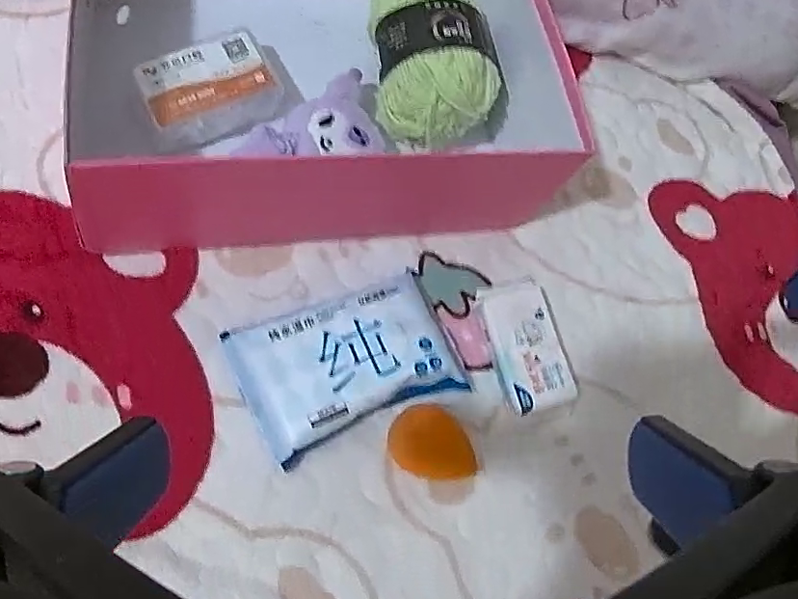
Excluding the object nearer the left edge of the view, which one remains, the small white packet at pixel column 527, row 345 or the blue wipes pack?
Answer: the small white packet
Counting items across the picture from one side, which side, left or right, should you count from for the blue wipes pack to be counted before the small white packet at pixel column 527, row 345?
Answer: left
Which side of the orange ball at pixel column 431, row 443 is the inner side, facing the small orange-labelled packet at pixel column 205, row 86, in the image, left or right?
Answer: left
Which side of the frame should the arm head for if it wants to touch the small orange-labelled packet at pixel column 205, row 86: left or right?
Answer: left
